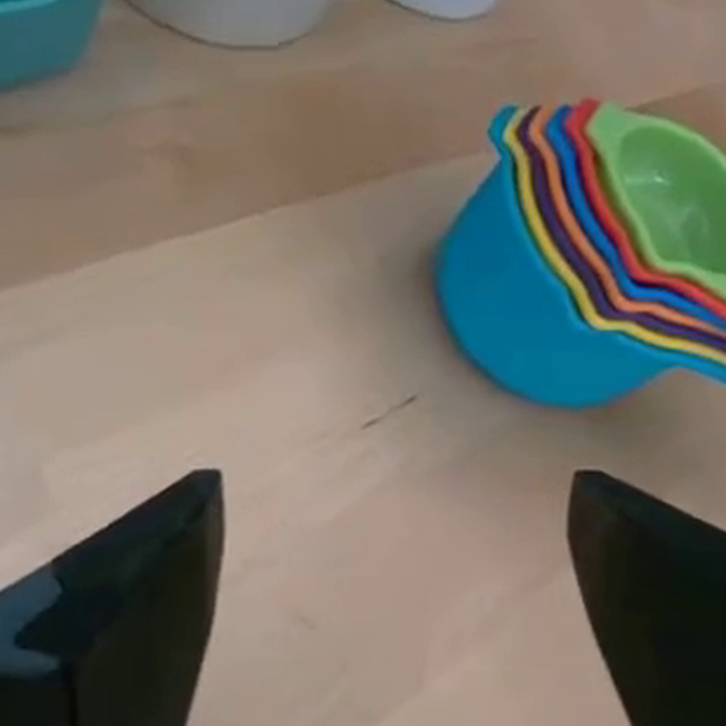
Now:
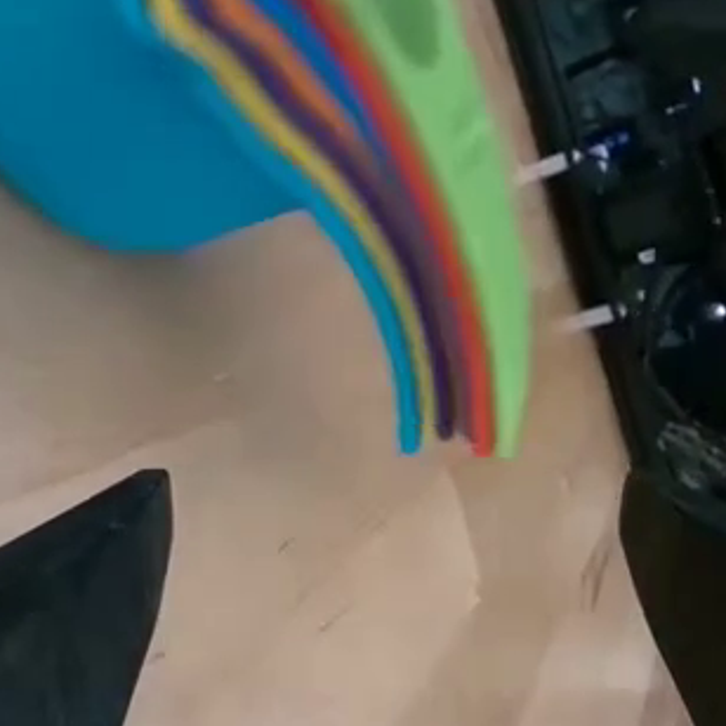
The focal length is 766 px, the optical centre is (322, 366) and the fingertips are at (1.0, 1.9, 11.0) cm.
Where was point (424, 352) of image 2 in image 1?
out of view
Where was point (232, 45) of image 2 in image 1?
[632, 318]
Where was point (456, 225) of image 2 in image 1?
out of view
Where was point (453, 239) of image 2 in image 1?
out of view
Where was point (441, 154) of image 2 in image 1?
out of view
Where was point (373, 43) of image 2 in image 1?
[708, 284]
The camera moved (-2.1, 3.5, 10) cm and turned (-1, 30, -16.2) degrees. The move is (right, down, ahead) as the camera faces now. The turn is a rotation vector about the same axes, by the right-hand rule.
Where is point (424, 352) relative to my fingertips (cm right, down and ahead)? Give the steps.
In image 1: out of view, so can't triangulate
Estimated depth: about 14.7 cm
Right of the camera = (x - centre x) * depth / focal length = (424 - 322) * 14.7 / 766 = 2.0 cm
Down from the camera = (y - centre y) * depth / focal length = (352 - 366) * 14.7 / 766 = -0.3 cm
Offset = (right, down, depth) - fingertips = (2.0, -0.3, 14.7) - (1.0, 1.9, 11.0) = (1.0, -2.2, 3.7) cm
Between the fingers? no
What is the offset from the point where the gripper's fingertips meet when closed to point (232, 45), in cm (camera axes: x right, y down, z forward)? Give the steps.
In image 1: (632, 318)
Lens distortion: small
Without the rotation = (632, 318) rotated by (1, -30, 16.2) degrees = (223, 336)
Disparity in y = 336 - 45 = 291 px
Pixels from centre = 336 - 366 = -30 px
Depth = (focal length * move down - pixels from centre * move ahead) / disparity = (766 * 3.5 - (-30) * 10) / 291 = (2681 - (-300)) / 291 = 2981 / 291 = 10.2 cm
Right of the camera = (x - centre x) * depth / focal length = (232 - 322) * 10.2 / 766 = -1.2 cm
Down from the camera = (y - centre y) * depth / focal length = (45 - 366) * 10.2 / 766 = -4.3 cm
Offset = (right, down, depth) - fingertips = (-1.2, -4.3, 10.2) - (1.0, 1.9, 11.0) = (-2.2, -6.2, -0.8) cm
Between the fingers? no
